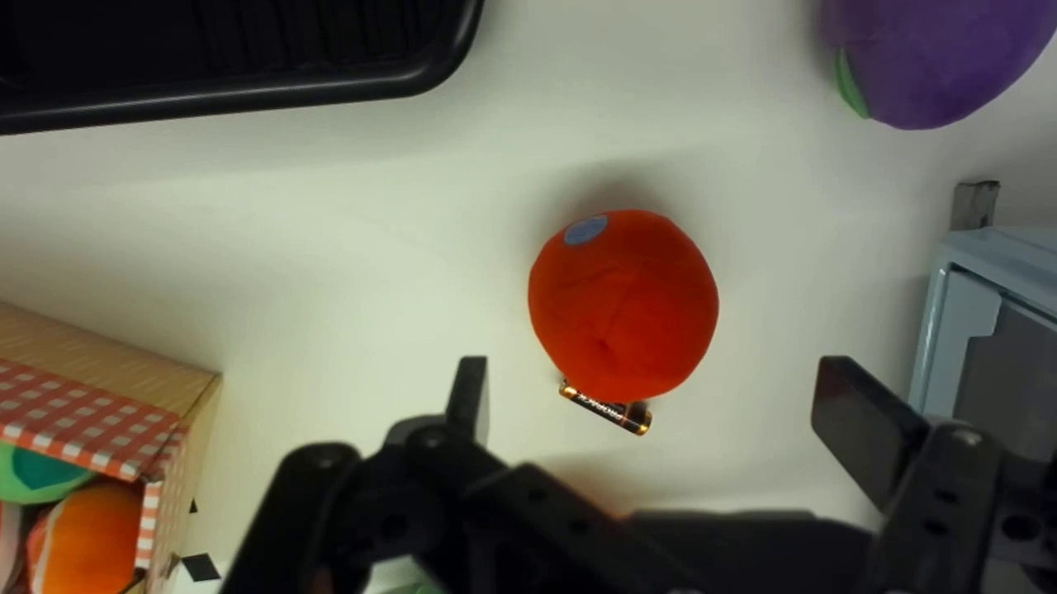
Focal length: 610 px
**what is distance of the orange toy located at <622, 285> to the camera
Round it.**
about 22 centimetres

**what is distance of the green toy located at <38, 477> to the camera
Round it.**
about 27 centimetres

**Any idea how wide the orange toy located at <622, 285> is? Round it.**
about 7 centimetres

